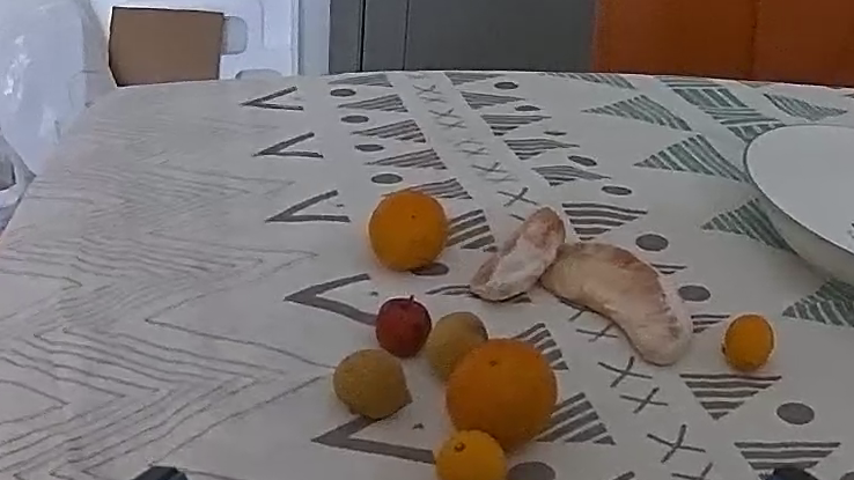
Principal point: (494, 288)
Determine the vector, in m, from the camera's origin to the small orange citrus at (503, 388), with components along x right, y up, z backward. (0.008, -0.042, -0.311)
